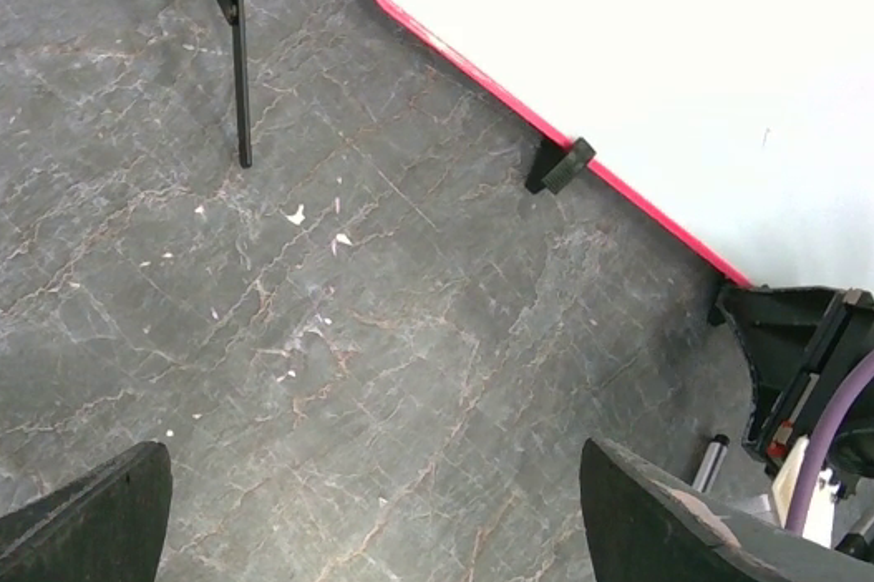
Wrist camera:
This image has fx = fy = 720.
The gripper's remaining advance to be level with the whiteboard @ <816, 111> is 10.9in.
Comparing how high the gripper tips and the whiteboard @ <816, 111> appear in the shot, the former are lower.
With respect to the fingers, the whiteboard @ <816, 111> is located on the right.
